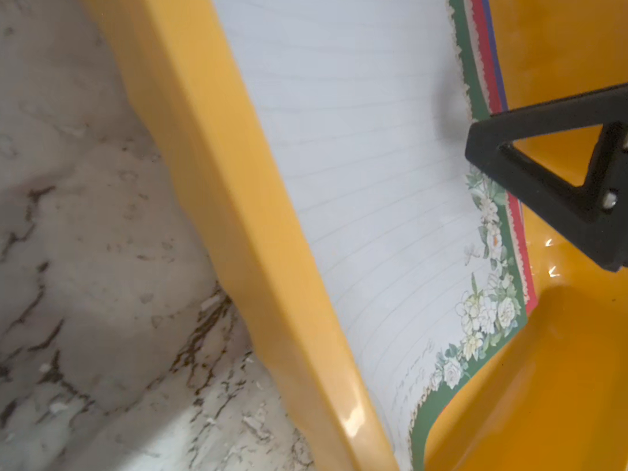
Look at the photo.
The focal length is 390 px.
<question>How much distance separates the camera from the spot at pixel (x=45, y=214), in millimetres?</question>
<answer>Looks like 107 mm.</answer>
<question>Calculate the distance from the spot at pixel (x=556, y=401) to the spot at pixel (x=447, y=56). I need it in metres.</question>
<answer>Straight line: 0.186 m.</answer>
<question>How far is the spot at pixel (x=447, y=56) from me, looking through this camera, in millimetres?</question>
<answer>It's roughly 180 mm from the lens.</answer>
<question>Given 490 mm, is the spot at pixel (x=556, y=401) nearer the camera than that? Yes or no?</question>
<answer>Yes</answer>
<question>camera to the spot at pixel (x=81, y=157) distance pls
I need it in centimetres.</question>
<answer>11.2 cm.</answer>
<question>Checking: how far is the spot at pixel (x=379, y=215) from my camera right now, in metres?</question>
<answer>That's 0.147 m.</answer>
